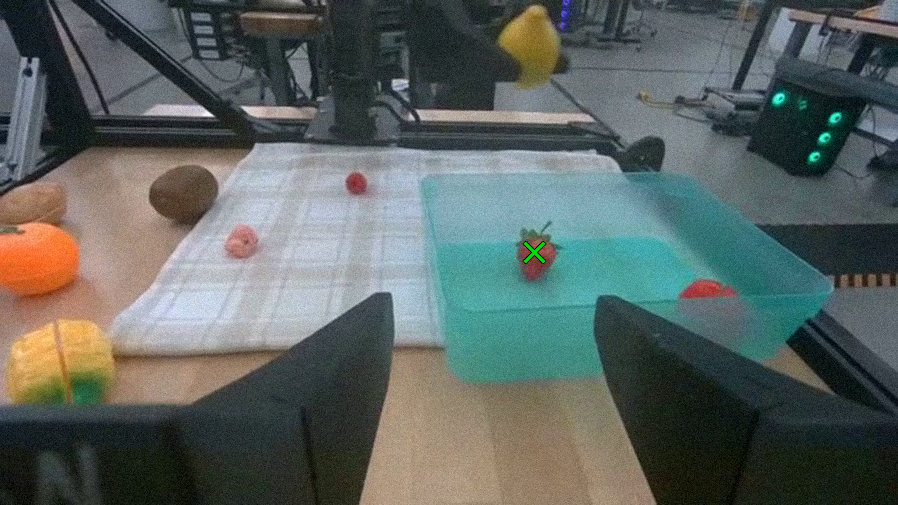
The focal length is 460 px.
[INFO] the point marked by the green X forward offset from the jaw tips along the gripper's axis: 26 centimeters
